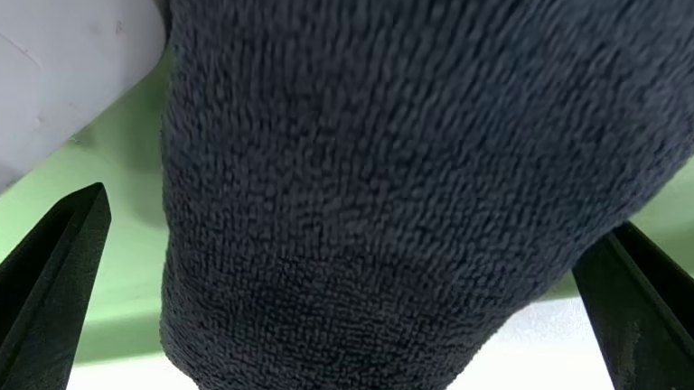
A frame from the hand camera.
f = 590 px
Prompt: Work out how far the spot at (261, 53) is from the spot at (593, 129). In mm, please. Just the number.
Response: 39

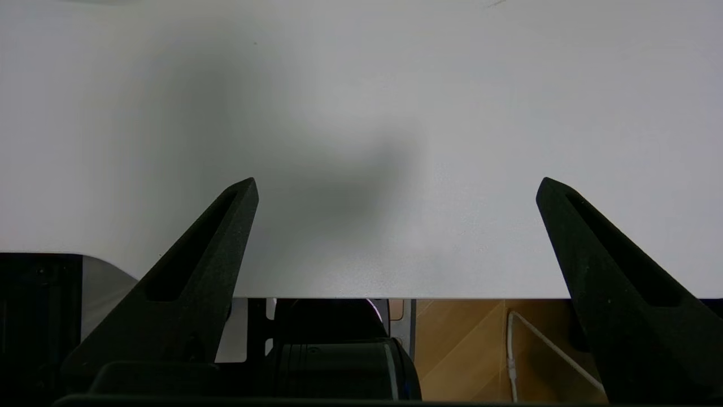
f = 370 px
Prompt: Work out how far the spot at (1, 206) is from the spot at (236, 165). In mm, please. Just the number.
Response: 128

